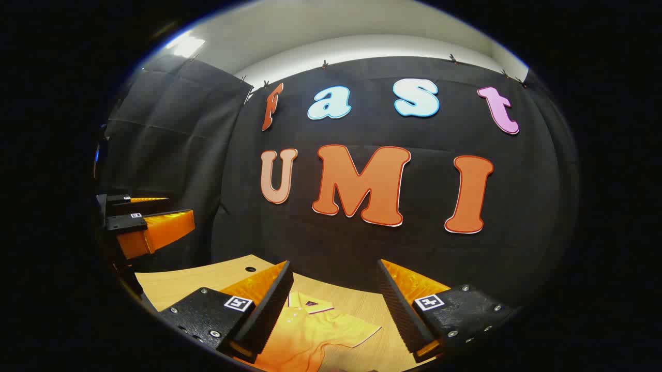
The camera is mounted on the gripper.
I'd like the distance from the camera to the table near (207, 278). [millimetres]
Answer: 424 mm
What distance separates the spot at pixel (360, 207) from the camera (millimetres)?
Answer: 586 mm
Length of the straight line joining the table near (207, 278) and the spot at pixel (451, 174) (millimetres)?
Answer: 1000 mm
distance camera the spot at pixel (458, 200)
[millimetres]
Answer: 442 mm
Say whether the spot at pixel (317, 244) sits closer to the lens than the spot at pixel (323, 305) does. (Y/N)
Answer: N
